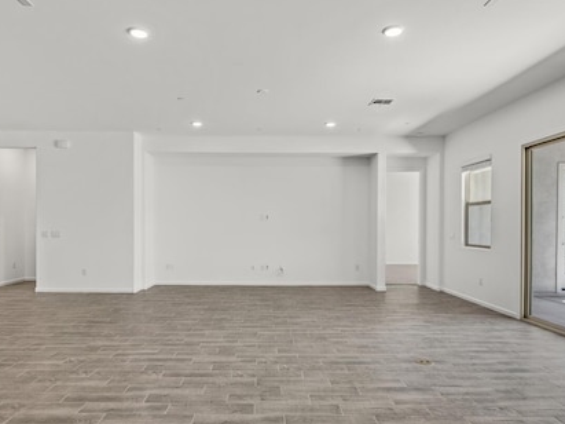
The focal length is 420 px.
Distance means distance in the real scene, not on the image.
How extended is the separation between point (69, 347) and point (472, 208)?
6.62m

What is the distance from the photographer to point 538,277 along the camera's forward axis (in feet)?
26.5

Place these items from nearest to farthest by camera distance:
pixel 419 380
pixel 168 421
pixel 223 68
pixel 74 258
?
pixel 168 421
pixel 419 380
pixel 223 68
pixel 74 258

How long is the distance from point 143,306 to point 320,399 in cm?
431

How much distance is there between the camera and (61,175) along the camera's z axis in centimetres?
793

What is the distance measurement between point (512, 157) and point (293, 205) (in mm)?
4331

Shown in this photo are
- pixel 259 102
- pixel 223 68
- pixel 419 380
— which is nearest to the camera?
pixel 419 380

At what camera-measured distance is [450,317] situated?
19.2 ft

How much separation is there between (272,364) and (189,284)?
18.4ft

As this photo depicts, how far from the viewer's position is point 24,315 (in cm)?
568

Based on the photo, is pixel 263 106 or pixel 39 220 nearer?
pixel 263 106

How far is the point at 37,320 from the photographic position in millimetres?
5421

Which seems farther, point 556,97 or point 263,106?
point 263,106

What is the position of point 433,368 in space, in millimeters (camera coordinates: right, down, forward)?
(1329, 1382, 3692)

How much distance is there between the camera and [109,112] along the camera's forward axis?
6654 millimetres

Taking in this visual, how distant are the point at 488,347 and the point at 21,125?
8091 mm

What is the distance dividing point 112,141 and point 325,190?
4437 millimetres

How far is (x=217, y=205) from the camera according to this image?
9.16 m

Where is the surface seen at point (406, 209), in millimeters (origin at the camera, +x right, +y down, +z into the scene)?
(3300, -28, 11491)

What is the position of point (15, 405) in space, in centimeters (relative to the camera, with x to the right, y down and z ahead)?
(-185, 134, 276)

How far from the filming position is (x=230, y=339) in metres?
4.55

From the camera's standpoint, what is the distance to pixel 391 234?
1153 cm

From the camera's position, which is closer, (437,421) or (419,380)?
(437,421)
